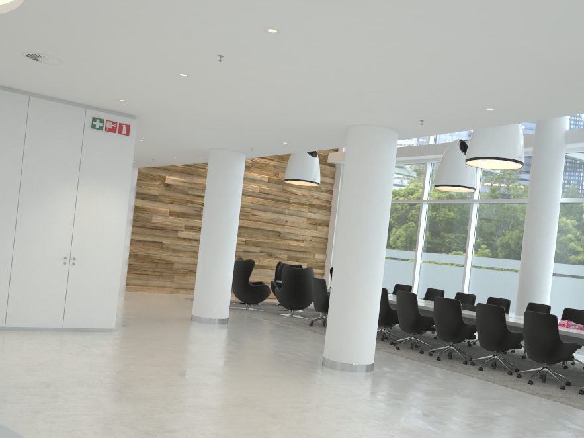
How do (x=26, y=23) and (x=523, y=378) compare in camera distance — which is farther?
(x=523, y=378)

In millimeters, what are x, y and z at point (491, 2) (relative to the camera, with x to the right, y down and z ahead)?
(1258, -1360, 3756)

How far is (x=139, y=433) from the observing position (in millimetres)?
4133

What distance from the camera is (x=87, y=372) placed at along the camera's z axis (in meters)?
5.81

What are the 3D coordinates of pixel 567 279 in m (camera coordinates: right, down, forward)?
(5.91, 1.29, 12.36)

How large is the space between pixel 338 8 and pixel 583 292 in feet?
33.6

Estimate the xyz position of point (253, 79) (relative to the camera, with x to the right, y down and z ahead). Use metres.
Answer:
(-0.39, -1.40, 6.06)

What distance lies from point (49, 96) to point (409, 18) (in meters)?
5.51

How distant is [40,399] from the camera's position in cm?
471

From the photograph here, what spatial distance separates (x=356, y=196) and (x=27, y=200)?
14.0 ft

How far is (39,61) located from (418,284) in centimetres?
1160

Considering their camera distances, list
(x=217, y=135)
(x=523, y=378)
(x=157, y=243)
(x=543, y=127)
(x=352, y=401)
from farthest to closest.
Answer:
1. (x=157, y=243)
2. (x=543, y=127)
3. (x=217, y=135)
4. (x=523, y=378)
5. (x=352, y=401)

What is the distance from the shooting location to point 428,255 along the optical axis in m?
15.5

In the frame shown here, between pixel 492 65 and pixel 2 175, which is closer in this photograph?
pixel 492 65

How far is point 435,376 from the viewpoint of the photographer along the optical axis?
746 centimetres

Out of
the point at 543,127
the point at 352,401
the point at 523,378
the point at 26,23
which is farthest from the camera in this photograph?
the point at 543,127

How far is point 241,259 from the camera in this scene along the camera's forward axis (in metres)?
13.5

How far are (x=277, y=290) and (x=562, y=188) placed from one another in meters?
6.62

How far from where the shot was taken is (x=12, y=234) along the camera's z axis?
7.65 metres

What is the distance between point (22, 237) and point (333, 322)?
4.18m

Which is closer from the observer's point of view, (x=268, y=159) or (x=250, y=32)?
(x=250, y=32)

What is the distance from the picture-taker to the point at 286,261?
1733 cm

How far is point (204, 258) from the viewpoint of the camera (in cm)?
1042
